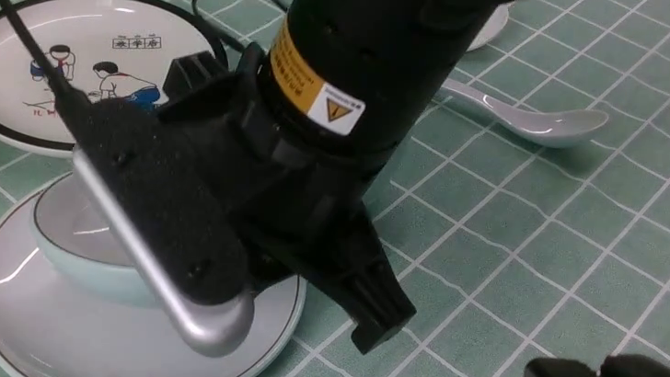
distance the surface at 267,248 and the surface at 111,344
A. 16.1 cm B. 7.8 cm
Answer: A. 16.1 cm
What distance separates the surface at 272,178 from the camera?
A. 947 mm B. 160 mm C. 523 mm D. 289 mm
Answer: D. 289 mm
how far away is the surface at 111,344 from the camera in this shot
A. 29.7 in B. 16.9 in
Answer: B. 16.9 in
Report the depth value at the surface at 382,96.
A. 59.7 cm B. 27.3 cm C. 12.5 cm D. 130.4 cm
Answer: B. 27.3 cm
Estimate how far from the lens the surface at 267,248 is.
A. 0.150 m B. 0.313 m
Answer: B. 0.313 m
